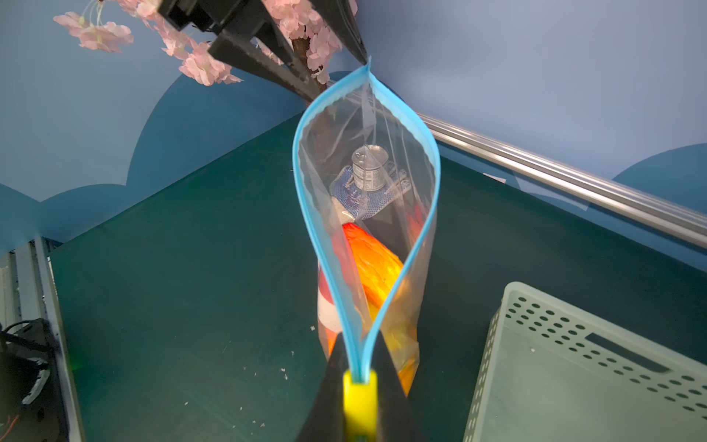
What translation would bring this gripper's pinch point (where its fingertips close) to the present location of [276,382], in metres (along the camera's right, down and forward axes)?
(-0.103, 0.165, 0.230)

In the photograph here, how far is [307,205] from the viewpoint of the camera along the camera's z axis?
103 mm

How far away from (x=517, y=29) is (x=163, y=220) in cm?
73.8

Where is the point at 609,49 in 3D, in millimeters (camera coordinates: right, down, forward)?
(353, -201, 339)

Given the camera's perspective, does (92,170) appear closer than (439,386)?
No

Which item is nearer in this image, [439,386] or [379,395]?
[379,395]

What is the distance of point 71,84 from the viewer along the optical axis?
0.450 meters

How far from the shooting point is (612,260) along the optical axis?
0.407 meters

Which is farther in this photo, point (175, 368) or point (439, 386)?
point (175, 368)

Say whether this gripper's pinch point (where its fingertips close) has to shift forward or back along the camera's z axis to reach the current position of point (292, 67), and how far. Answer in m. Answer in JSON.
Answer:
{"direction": "forward", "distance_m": 0.102}

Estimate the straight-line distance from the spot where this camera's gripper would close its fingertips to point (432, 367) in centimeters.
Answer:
29.0

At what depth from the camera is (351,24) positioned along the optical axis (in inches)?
6.61

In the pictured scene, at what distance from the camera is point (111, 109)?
503mm

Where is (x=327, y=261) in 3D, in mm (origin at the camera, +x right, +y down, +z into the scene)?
(-10, 18, 91)

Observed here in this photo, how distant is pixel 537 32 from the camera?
378 millimetres

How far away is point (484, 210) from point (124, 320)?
2.136 feet

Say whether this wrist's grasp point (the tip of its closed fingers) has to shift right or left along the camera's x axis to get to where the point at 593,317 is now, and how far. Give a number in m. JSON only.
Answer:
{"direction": "right", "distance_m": 0.267}

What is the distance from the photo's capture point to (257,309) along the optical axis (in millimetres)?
391

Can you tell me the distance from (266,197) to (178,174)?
282 mm

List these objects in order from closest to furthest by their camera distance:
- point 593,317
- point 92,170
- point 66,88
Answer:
point 593,317, point 66,88, point 92,170

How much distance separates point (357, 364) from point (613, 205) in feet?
1.715

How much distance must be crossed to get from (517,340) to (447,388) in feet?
0.375

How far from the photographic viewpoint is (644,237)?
0.410 meters

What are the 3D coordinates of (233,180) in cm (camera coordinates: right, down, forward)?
(-29.4, -6.1, 60.3)

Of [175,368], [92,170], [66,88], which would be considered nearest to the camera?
[175,368]

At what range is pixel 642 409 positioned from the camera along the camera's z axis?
0.922 ft

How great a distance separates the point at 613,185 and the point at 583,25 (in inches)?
9.14
